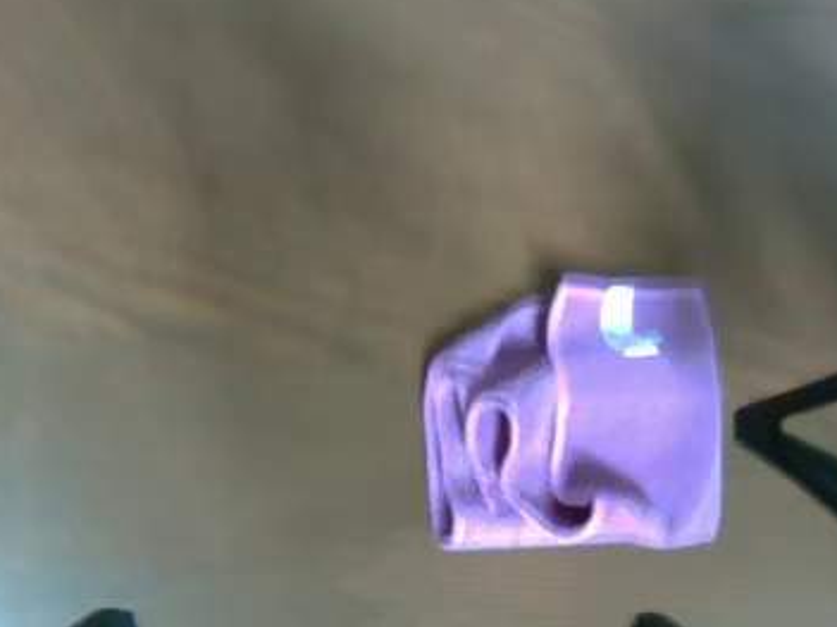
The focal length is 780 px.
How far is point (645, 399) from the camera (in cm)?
40.6
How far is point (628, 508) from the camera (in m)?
0.390
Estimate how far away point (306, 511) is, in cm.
35.3
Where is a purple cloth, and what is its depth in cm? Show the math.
Pixel: (571, 389)
Endpoints: (571, 275), (575, 544)
Apparent size = √((575 − 571)² + (544 − 275)²) = 269 px
Actual size ≈ 13.6 cm
Distance = focal length × actual size / apparent size = 780 × 13.6 / 269 = 39.4 cm
